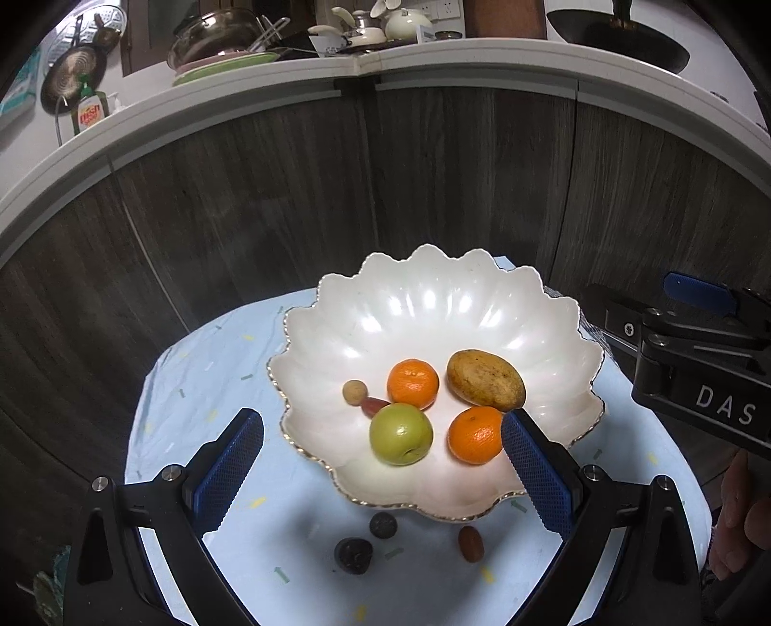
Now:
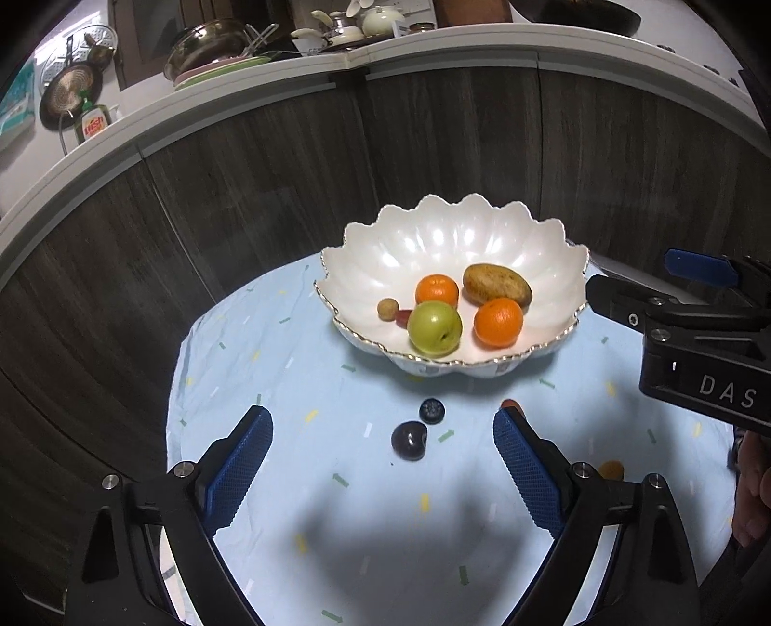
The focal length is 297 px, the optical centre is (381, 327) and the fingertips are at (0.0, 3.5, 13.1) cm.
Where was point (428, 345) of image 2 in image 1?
[390, 457]
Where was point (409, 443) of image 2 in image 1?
[351, 562]
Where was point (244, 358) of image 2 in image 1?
[200, 414]
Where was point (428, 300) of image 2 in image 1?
[398, 401]
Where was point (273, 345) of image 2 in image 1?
[230, 406]
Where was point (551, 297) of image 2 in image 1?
[546, 398]
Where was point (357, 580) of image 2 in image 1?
out of view
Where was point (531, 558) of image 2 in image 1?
out of view
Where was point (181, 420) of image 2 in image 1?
[137, 471]
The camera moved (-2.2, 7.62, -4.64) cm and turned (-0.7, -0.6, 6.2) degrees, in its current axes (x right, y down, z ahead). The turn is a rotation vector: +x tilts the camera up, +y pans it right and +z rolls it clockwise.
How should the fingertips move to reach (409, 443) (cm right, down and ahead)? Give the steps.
Same point in image 1: (351, 562)
Lens distortion: too large to triangulate
Depth by eye: about 20.3 cm
Right of the camera: about 2.0 cm
Down from the camera: about 8.5 cm
From the fingertips = (right, down, depth) - fingertips = (2.0, 8.5, 20.3) - (0.0, 3.5, 13.1) = (2.0, 5.0, 7.2) cm
Between the fingers? no
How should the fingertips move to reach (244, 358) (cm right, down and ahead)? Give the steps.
Same point in image 1: (200, 414)
Lens distortion: too large to triangulate
Depth by eye: about 31.7 cm
Right of the camera: about -16.0 cm
Down from the camera: about 3.6 cm
From the fingertips = (right, down, depth) - fingertips = (-16.0, 3.6, 31.7) - (0.0, 3.5, 13.1) = (-16.0, 0.1, 18.6) cm
Between the fingers? no
